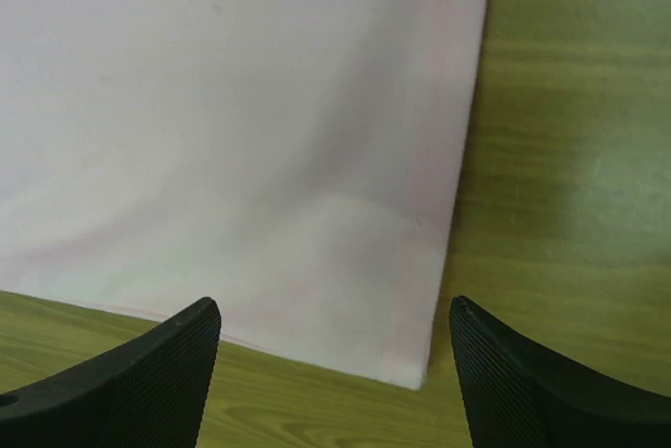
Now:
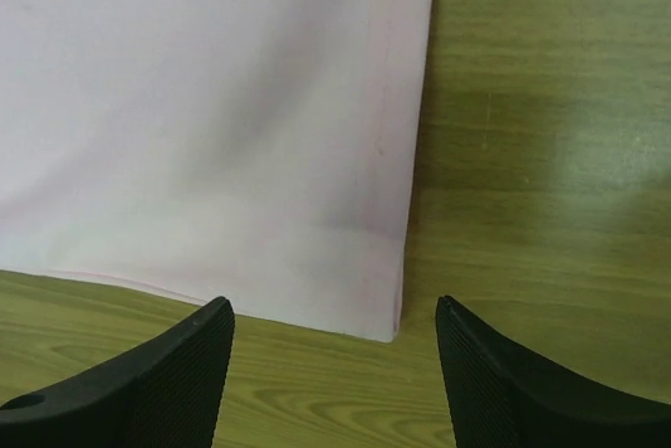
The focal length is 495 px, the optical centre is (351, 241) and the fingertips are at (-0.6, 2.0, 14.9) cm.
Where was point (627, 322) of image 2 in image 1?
[638, 382]
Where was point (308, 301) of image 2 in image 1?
[342, 348]
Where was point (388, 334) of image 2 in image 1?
[416, 382]
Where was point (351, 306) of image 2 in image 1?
[382, 354]
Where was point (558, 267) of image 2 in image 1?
[576, 330]
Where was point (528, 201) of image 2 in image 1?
[550, 271]
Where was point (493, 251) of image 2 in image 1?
[516, 312]
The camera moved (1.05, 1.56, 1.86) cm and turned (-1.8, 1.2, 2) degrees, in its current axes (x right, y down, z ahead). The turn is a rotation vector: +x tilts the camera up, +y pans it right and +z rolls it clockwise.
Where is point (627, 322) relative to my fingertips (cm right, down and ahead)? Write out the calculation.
Match in image 1: (638, 382)
Lens distortion: small
Without the rotation = (638, 382) rotated by (1.8, -1.2, -2) degrees = (626, 354)
Parallax in y = 354 - 322 = 32 px
Pixels from centre = 354 - 241 = 113 px
Depth = (focal length × move down - pixels from centre × move ahead) / parallax = (495 × 1.56 - 113 × 1.86) / 32 = (772.2 - 210.18) / 32 = 562.02 / 32 = 17.6 cm
Right of the camera = (x - centre x) × depth / focal length = (627 - 351) × 17.6 / 495 = 9.8 cm
Down from the camera = (y - centre y) × depth / focal length = (322 - 241) × 17.6 / 495 = 2.9 cm
Offset = (right, down, depth) - fingertips = (9.8, 2.9, 17.6) - (-0.6, 2.0, 14.9) = (10.4, 0.9, 2.7) cm
Between the fingers? no
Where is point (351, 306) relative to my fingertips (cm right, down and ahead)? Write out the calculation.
Match in image 1: (382, 354)
Lens distortion: small
Without the rotation = (382, 354) rotated by (1.8, -1.2, -2) degrees = (375, 337)
Parallax in y = 337 - 306 = 31 px
Pixels from centre = 337 - 241 = 96 px
Depth = (focal length × move down - pixels from centre × move ahead) / parallax = (495 × 1.56 - 96 × 1.86) / 31 = (772.2 - 178.56) / 31 = 593.64 / 31 = 19.1 cm
Right of the camera = (x - centre x) × depth / focal length = (351 - 351) × 19.1 / 495 = 0.0 cm
Down from the camera = (y - centre y) × depth / focal length = (306 - 241) × 19.1 / 495 = 2.5 cm
Offset = (right, down, depth) - fingertips = (0.0, 2.5, 19.1) - (-0.6, 2.0, 14.9) = (0.6, 0.5, 4.2) cm
Between the fingers? no
